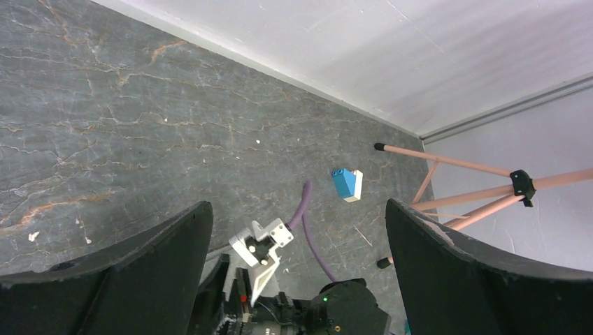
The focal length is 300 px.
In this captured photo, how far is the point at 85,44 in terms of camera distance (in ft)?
1.287

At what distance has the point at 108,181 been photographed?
1.203 feet

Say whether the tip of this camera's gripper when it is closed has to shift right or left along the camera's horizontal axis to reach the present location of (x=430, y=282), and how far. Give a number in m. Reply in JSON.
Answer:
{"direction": "right", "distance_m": 0.044}

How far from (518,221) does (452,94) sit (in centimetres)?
37.9

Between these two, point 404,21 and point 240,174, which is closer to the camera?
point 240,174

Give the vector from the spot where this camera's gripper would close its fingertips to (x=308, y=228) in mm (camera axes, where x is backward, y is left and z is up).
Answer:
(-406, -14, -92)

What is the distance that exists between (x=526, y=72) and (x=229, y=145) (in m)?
0.702

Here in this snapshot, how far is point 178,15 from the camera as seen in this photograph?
477 mm

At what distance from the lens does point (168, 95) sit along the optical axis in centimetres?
44.8

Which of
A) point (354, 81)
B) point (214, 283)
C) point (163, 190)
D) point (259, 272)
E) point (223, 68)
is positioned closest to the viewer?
point (259, 272)

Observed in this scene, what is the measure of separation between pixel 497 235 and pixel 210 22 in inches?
34.20

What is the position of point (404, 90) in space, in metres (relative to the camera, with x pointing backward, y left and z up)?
(-0.747, -0.256, 0.194)

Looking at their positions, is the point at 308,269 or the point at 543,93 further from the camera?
the point at 543,93

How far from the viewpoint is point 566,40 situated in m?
0.600

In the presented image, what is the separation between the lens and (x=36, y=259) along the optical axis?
0.305 meters

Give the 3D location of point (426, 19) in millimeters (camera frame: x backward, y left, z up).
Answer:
(-530, -221, 264)

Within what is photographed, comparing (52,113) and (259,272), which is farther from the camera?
(52,113)

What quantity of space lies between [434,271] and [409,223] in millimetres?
24

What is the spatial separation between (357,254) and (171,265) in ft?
1.867

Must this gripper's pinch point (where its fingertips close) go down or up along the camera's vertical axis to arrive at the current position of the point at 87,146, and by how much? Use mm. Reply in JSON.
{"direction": "up", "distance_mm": 46}

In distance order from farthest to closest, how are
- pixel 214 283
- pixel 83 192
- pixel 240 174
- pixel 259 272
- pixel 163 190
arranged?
pixel 240 174 > pixel 163 190 > pixel 83 192 > pixel 214 283 > pixel 259 272

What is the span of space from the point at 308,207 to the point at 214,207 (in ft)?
0.618

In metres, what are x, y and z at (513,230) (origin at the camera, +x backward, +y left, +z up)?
(-0.793, -0.563, -0.165)

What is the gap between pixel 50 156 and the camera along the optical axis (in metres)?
0.336

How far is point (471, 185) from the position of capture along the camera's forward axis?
0.891m

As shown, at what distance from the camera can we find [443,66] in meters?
0.664

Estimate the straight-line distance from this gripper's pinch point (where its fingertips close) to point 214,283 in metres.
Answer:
0.224
